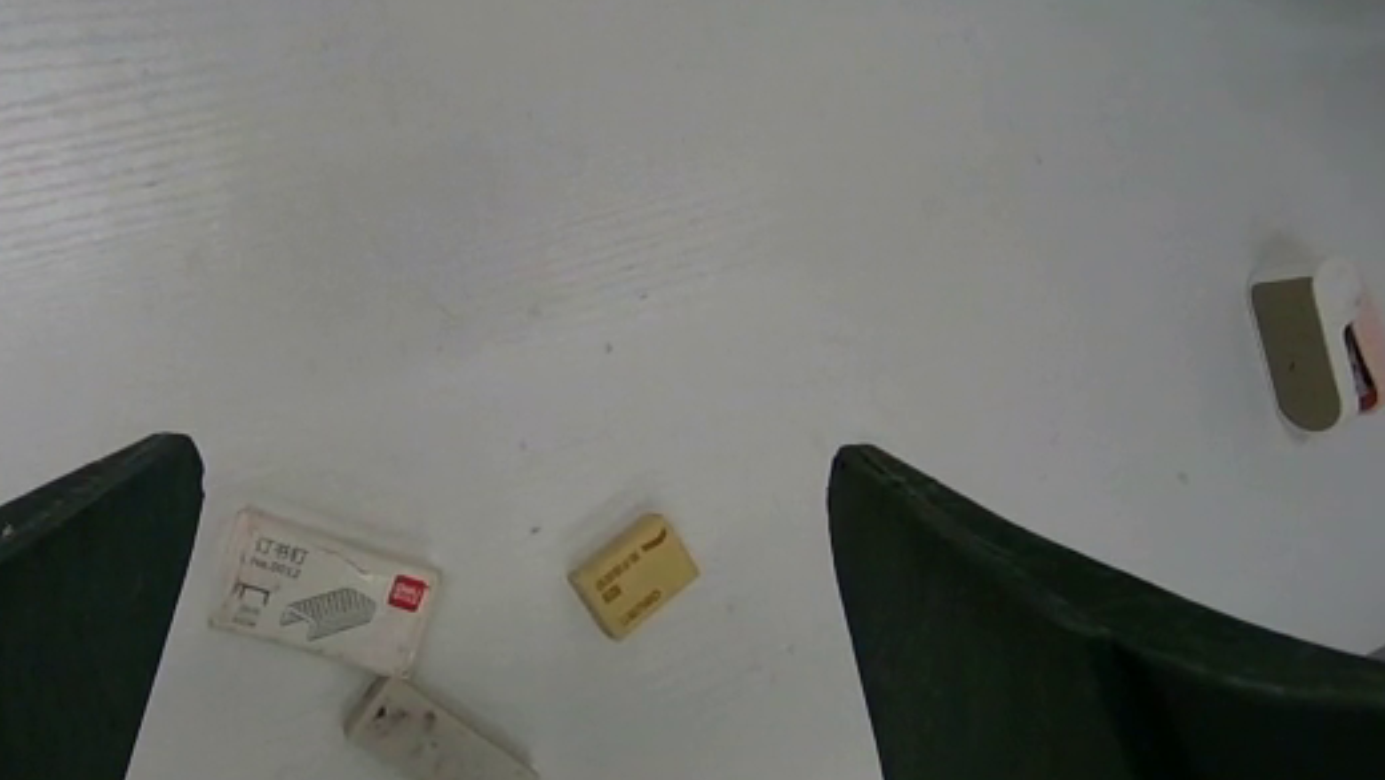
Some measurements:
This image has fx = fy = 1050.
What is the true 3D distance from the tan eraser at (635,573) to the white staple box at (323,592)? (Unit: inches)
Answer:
3.5 in
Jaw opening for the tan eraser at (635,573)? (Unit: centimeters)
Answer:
2.4 cm
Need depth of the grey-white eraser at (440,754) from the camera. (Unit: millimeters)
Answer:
278 mm
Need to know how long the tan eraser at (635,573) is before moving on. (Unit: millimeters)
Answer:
34 mm
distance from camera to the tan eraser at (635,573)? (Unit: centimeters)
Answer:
29.9 cm
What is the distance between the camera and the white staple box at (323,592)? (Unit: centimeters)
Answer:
26.8 cm
